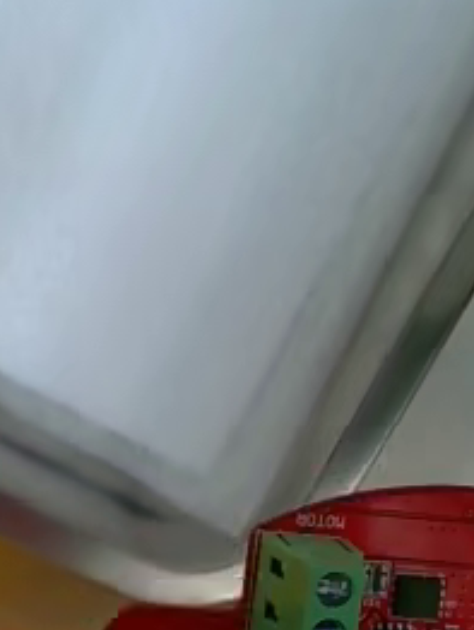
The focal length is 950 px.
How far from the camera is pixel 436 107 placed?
0.791ft

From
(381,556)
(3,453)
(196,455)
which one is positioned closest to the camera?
(381,556)

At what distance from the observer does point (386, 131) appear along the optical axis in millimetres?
239

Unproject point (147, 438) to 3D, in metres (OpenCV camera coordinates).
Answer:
(-0.022, 0.031, 0.233)

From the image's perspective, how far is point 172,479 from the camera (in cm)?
23.3

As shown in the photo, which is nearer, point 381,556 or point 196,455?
point 381,556

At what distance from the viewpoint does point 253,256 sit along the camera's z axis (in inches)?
9.18

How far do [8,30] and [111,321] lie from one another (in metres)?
0.071

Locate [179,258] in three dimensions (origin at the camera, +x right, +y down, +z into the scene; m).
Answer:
(-0.014, -0.014, 0.229)

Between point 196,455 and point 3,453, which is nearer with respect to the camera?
point 3,453

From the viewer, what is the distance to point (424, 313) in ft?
0.728

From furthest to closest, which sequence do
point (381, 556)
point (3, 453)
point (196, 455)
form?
1. point (196, 455)
2. point (3, 453)
3. point (381, 556)

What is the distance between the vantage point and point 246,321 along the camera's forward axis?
23.5cm

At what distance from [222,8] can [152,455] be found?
109 mm

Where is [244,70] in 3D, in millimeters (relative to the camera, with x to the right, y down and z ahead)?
(2, -58, 227)

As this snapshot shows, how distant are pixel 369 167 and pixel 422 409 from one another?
69mm

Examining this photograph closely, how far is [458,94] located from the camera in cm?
24.2

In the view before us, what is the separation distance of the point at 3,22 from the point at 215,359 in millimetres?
93

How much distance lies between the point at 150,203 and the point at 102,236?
0.014 m

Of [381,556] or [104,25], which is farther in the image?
[104,25]

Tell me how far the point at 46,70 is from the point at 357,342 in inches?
3.84

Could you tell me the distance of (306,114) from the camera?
23.2cm

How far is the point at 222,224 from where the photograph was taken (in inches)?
9.06
